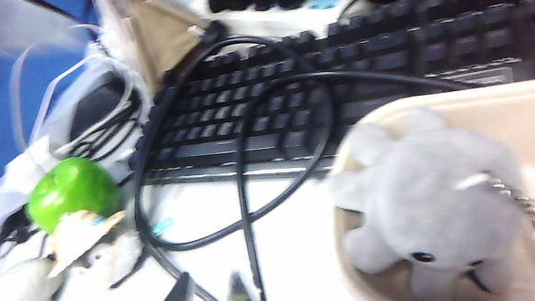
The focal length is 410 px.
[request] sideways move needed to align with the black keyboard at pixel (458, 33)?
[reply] 0.145 m to the right.
